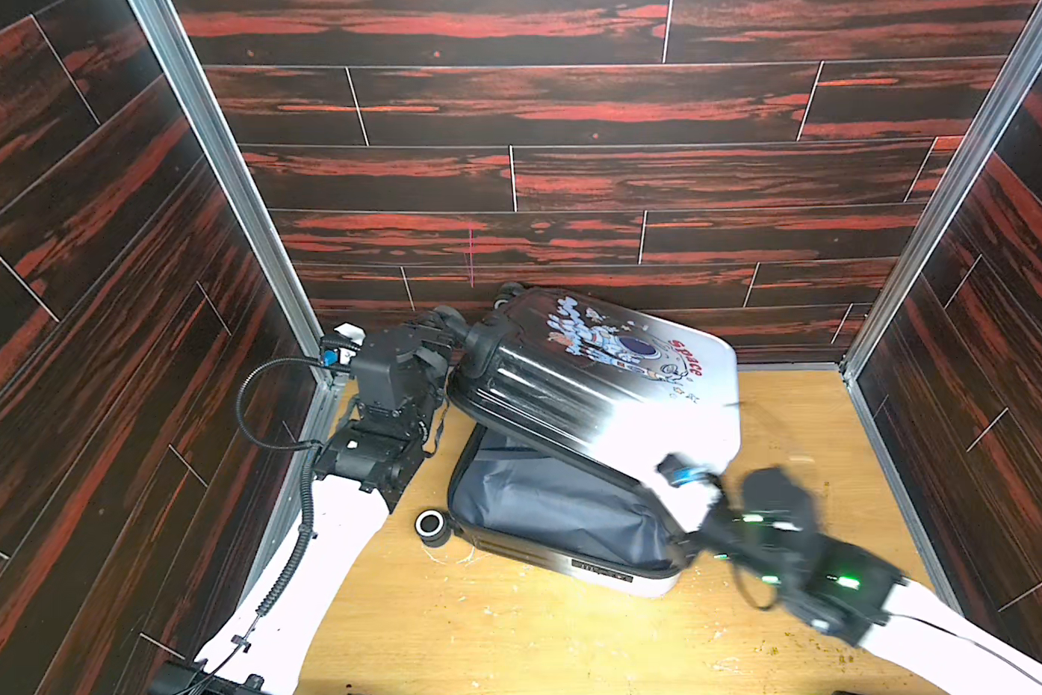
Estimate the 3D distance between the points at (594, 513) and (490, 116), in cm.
65.8
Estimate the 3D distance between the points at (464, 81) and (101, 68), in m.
0.442
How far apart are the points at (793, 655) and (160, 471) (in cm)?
96.4
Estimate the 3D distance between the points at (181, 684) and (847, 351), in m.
1.285
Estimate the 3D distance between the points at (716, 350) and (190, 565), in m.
0.909
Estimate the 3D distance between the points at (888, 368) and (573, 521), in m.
0.723
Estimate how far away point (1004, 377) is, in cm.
82.6
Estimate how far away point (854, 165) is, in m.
0.907
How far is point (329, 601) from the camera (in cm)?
46.8
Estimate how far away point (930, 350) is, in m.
0.996
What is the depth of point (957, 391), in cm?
92.3
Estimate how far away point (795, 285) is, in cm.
109.1
